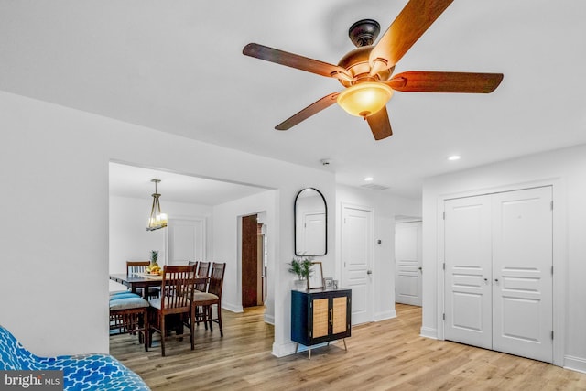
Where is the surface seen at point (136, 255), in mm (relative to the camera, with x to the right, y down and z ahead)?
(-3187, 1234, 6973)

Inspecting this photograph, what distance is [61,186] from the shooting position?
2.62 metres

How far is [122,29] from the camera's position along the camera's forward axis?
1723 millimetres

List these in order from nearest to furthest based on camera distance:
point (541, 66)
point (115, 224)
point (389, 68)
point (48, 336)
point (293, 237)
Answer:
point (389, 68), point (541, 66), point (48, 336), point (293, 237), point (115, 224)

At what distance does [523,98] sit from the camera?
249 cm

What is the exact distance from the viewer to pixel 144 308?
14.4ft

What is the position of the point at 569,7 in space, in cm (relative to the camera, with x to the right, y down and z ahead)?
(124, -84, 154)

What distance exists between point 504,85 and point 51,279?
3.47 metres

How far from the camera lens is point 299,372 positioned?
3543 mm

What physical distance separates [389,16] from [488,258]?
3.79 meters

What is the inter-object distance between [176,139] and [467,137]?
9.36 ft

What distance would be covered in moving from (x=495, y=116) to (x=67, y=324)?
375 centimetres

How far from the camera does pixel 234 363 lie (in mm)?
3787

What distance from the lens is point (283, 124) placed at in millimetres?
2152

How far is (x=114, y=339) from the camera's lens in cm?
472

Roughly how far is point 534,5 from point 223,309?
22.8ft

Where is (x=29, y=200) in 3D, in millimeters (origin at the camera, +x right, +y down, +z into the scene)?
(-1910, 40, 2479)

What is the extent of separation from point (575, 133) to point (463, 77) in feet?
8.56

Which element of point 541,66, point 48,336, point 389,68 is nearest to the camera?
point 389,68

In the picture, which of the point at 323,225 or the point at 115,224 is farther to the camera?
the point at 115,224

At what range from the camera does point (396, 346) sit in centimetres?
447

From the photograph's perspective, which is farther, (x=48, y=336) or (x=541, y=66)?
(x=48, y=336)

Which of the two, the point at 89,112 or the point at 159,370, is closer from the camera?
the point at 89,112
